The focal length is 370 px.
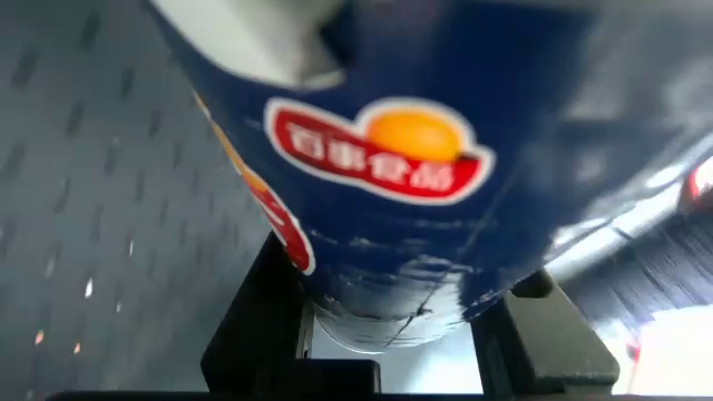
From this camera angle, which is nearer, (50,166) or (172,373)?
(50,166)

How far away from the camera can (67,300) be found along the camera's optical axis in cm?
17.7

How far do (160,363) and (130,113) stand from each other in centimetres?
20.2

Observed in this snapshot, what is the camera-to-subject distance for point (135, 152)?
0.553 ft

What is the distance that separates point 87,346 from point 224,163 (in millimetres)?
129

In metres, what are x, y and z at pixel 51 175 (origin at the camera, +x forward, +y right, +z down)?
(0.143, -0.119, -0.012)

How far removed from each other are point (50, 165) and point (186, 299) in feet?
0.477

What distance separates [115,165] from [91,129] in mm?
21

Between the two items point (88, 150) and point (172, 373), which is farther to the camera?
point (172, 373)

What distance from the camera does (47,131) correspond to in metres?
0.134

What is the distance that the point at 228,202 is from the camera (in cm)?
24.7

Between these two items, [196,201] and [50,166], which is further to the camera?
[196,201]

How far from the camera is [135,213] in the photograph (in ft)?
0.611

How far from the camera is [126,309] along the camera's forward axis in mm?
215

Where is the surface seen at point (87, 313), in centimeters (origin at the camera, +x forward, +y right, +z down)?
(19.3, -14.2, 5.8)

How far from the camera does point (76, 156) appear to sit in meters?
0.147

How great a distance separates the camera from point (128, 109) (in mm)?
156
